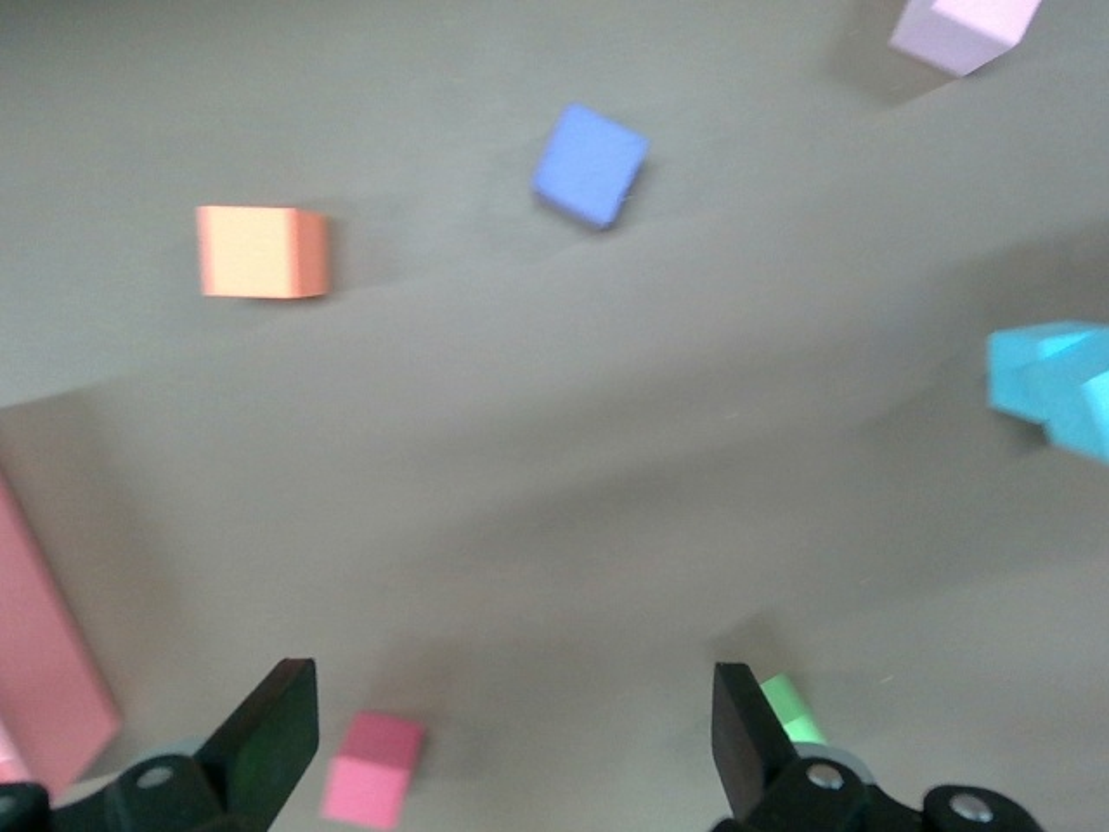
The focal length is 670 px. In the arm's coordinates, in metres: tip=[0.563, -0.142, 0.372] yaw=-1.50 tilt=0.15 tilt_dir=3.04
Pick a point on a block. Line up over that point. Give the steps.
Block: at (591, 163)
Where the gripper would land: (558, 389)
Error right in the picture ~ 0.026 m
Error up in the picture ~ 0.160 m
Picture right, in the arm's axes = (cos(yaw), sin(yaw)) = (cos(-1.50), sin(-1.50)) = (0.071, -0.997)
Picture up, in the arm's axes = (-sin(yaw), cos(yaw)) = (0.997, 0.071)
Move = error right * picture right + error up * picture up = 0.026 * (0.071, -0.997) + 0.160 * (0.997, 0.071) = (0.161, -0.015) m
Goal = tip + move = (0.563, -0.142) + (0.161, -0.015) = (0.724, -0.157) m
Distance to move = sqrt(0.161**2 + (-0.015)**2) = 0.162 m
Lined up already (within 0.02 m)? 0.162 >= 0.02, so no
